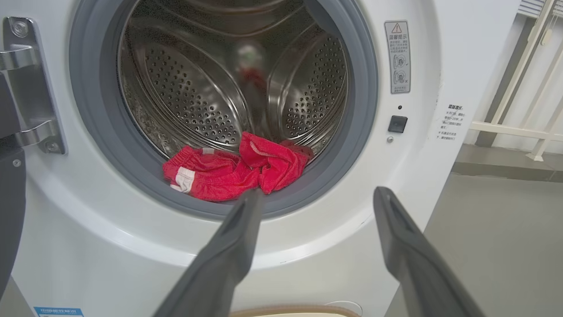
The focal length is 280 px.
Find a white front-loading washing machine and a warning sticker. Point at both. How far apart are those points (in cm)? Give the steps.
White front-loading washing machine: pixel (381, 1), depth ~ 28.0 cm
Warning sticker: pixel (397, 27), depth ~ 29.5 cm
Offset across the image ~ 2.8 cm
Depth offset = 29.5 - 28.0 = 1.5 cm
Distance = sqrt(offset across the image**2 + depth offset**2) = sqrt(2.8**2 + 1.5**2) = 3.2 cm
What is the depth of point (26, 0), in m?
0.226
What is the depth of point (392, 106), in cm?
34.0
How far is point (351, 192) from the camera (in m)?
0.390
